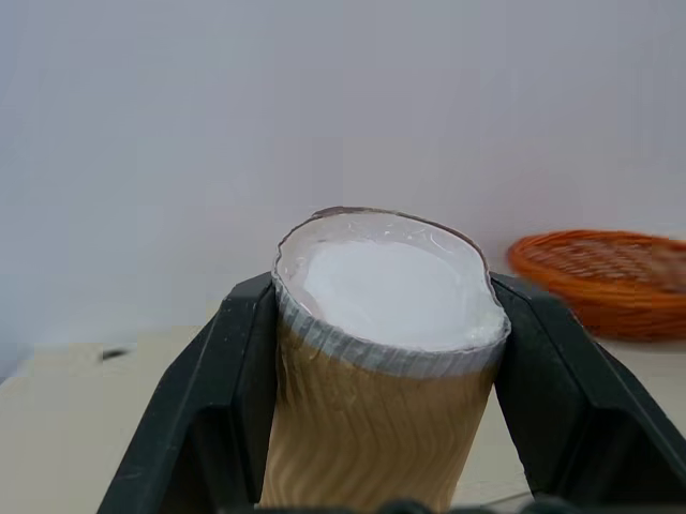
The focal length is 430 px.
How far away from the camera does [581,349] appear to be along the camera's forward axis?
66 mm

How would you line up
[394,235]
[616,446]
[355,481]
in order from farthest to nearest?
[394,235], [355,481], [616,446]

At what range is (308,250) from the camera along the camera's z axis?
0.100m

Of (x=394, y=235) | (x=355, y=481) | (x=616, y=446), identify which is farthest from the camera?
(x=394, y=235)

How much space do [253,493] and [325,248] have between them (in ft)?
0.173

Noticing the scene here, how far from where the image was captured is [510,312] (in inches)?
3.24

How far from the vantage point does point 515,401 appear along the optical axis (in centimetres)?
7.7

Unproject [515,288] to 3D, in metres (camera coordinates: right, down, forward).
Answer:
(0.035, 0.006, 0.085)

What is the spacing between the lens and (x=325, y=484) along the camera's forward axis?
0.278 ft

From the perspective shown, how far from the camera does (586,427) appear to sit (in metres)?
0.062

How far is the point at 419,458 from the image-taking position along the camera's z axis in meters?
0.082

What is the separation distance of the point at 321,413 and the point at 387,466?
0.055 ft

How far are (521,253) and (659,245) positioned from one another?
19.7 centimetres

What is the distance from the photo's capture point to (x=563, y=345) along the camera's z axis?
67mm

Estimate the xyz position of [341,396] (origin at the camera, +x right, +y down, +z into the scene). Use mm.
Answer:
(0, 25, 76)

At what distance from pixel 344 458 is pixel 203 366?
0.117ft

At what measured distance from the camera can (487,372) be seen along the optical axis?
7.9 cm

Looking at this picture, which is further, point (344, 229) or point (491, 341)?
point (344, 229)

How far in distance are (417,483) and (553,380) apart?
3.7cm

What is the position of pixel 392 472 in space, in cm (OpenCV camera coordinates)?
(1.0, 4.2, 8.2)

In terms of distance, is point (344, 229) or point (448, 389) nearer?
point (448, 389)
